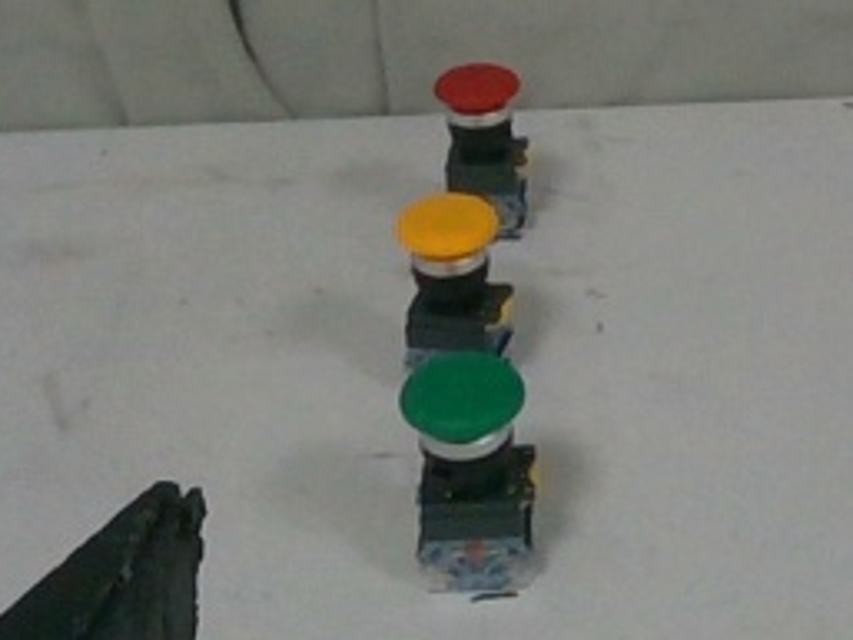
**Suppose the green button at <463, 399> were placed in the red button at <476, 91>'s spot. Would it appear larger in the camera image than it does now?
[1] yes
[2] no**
[2]

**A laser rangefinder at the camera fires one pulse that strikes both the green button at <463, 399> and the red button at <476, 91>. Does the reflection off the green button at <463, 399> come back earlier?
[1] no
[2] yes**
[2]

